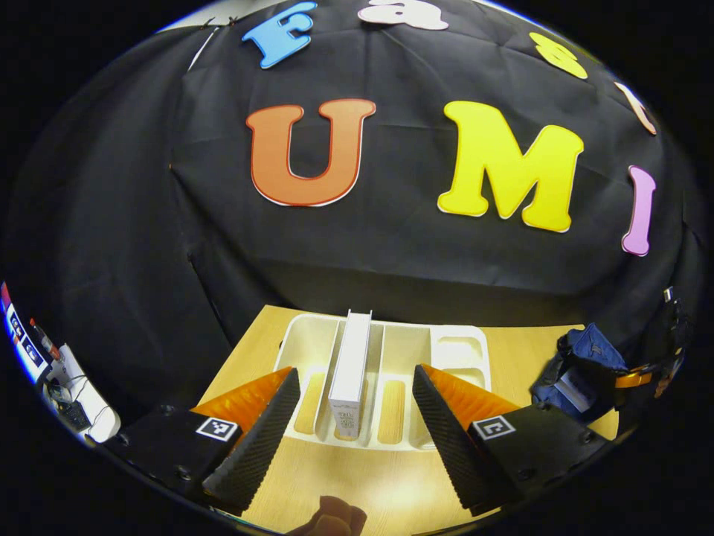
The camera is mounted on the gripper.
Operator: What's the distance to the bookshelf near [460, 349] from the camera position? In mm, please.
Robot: It's roughly 354 millimeters from the lens.
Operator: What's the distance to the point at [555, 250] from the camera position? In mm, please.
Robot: It's roughly 428 millimeters from the lens.
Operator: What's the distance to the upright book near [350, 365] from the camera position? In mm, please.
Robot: It's roughly 259 millimeters from the lens.
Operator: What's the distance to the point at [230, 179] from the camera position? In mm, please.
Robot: It's roughly 502 millimeters from the lens.
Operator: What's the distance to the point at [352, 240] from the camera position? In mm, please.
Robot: It's roughly 530 millimeters from the lens.
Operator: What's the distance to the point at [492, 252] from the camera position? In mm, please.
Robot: It's roughly 479 millimeters from the lens.
